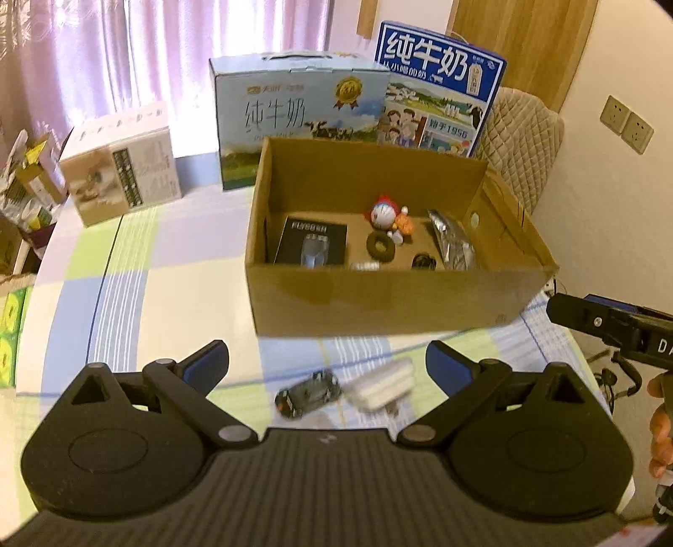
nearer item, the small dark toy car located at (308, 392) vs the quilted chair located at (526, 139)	the small dark toy car
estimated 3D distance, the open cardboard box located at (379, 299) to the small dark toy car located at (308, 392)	11 cm
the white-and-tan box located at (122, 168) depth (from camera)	37 cm
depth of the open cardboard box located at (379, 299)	29 cm
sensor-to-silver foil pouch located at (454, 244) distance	41 cm
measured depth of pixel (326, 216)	48 cm
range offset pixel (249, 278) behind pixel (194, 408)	18 cm
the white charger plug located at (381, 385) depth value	26 cm
